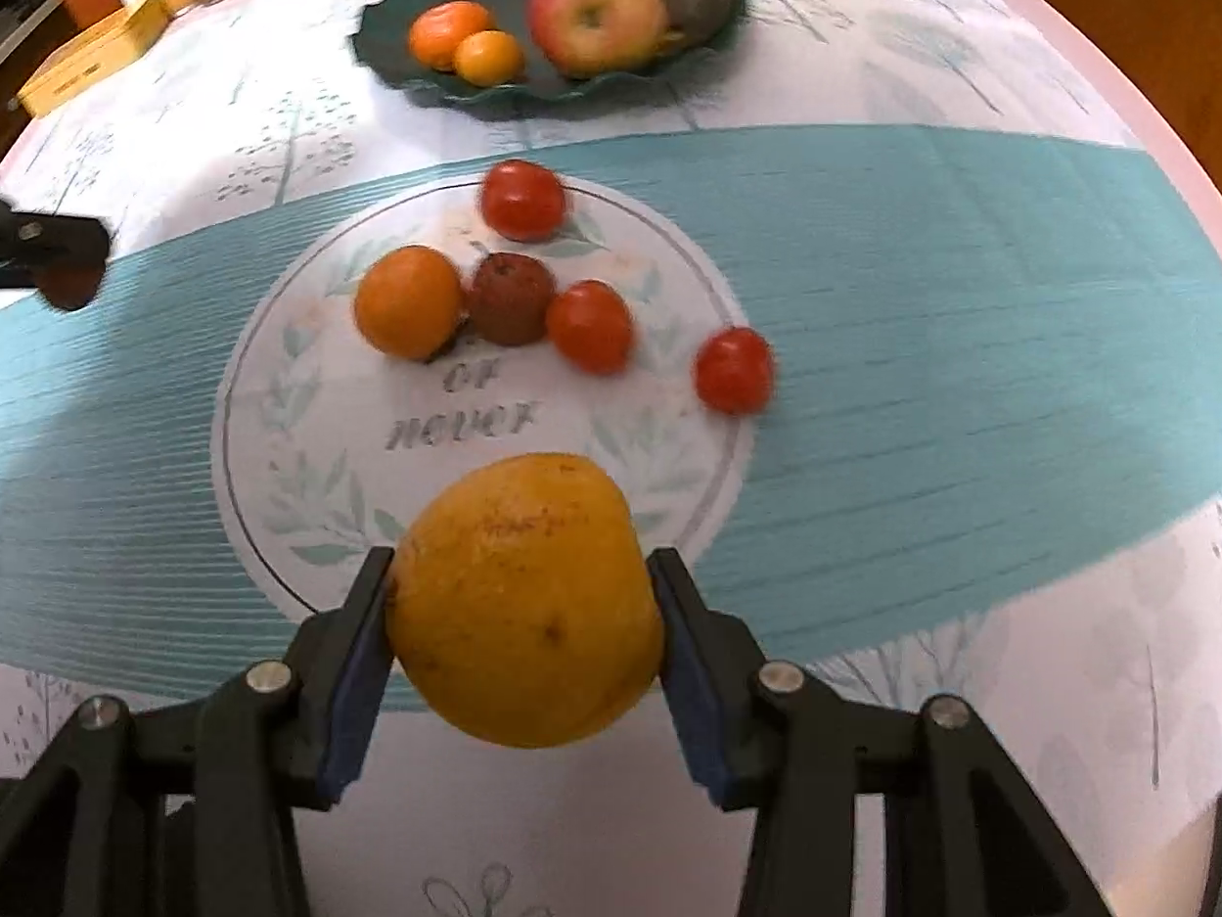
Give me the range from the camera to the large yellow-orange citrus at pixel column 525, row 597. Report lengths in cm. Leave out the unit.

9.0

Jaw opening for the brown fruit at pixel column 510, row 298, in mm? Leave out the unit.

29

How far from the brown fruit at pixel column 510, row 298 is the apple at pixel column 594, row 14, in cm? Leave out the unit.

15.9

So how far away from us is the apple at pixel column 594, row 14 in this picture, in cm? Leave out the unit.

23.7

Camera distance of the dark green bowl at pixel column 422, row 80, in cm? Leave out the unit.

26.5

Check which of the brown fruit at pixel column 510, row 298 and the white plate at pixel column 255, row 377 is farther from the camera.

white plate

